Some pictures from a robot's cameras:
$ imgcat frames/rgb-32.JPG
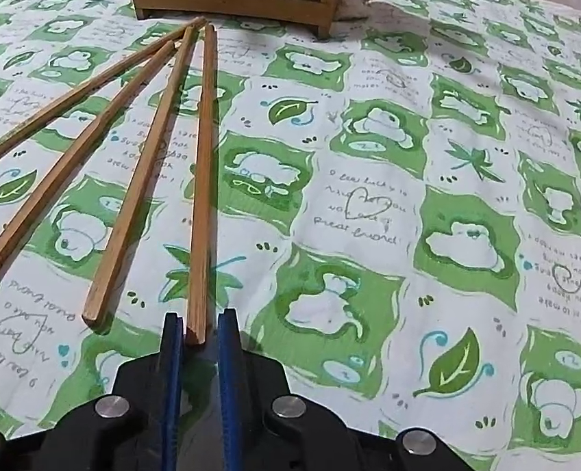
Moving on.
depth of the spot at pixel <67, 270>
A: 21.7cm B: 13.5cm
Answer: B: 13.5cm
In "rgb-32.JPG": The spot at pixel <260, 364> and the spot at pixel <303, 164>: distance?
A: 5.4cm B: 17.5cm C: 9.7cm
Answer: C: 9.7cm
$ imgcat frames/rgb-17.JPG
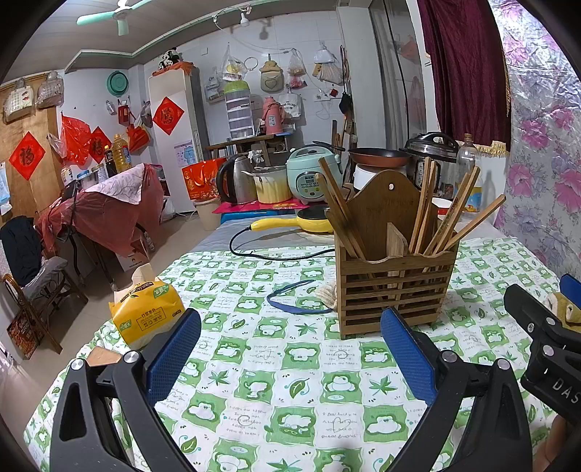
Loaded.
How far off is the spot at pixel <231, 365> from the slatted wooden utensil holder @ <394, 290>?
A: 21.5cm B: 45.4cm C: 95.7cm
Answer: A: 21.5cm
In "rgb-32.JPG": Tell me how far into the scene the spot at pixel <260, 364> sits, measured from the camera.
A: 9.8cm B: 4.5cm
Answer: A: 9.8cm
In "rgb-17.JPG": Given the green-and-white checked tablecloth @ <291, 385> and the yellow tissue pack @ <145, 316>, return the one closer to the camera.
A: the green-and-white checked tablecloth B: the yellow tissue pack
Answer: A: the green-and-white checked tablecloth
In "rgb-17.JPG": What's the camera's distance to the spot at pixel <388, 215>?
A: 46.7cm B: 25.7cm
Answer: B: 25.7cm
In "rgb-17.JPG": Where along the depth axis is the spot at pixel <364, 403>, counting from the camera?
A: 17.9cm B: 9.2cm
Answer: A: 17.9cm
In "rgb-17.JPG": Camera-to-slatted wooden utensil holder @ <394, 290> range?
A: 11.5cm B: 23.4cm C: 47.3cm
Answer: B: 23.4cm
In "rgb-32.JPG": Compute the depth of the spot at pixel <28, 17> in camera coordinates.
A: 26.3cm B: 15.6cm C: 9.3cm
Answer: A: 26.3cm
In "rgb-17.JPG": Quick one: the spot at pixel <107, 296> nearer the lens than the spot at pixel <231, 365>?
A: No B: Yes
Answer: A: No
